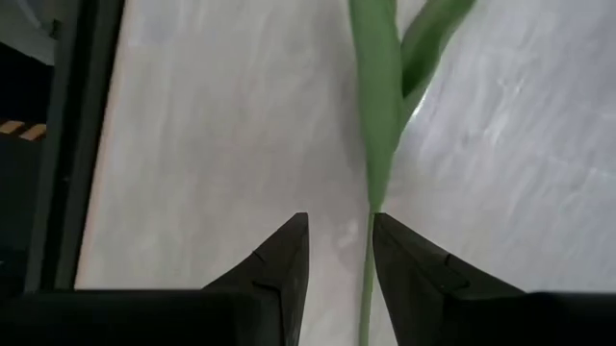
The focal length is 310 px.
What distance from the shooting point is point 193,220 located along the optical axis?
0.148 metres

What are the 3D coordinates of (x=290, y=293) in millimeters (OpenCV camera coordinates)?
(-5, 26, 66)

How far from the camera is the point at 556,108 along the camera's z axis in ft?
0.459

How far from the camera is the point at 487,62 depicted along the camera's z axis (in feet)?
0.440

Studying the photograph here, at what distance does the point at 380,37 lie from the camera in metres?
0.126

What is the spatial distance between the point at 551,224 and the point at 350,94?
0.397 ft

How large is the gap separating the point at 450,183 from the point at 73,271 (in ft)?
0.624

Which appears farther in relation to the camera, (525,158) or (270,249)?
(525,158)

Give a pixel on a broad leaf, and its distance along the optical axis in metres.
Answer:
(378, 106), 0.134 metres

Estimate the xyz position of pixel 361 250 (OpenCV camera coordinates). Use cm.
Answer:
(2.5, 3.8, 15.4)

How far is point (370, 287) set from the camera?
0.158 metres

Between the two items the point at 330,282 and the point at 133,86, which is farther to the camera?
the point at 330,282

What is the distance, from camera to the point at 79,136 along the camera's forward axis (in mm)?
136

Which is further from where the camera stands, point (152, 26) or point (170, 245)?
point (170, 245)

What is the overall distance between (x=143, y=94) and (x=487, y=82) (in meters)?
0.150

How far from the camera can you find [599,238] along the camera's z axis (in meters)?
0.157

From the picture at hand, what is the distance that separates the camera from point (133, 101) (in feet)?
0.437

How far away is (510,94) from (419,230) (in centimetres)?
7.4
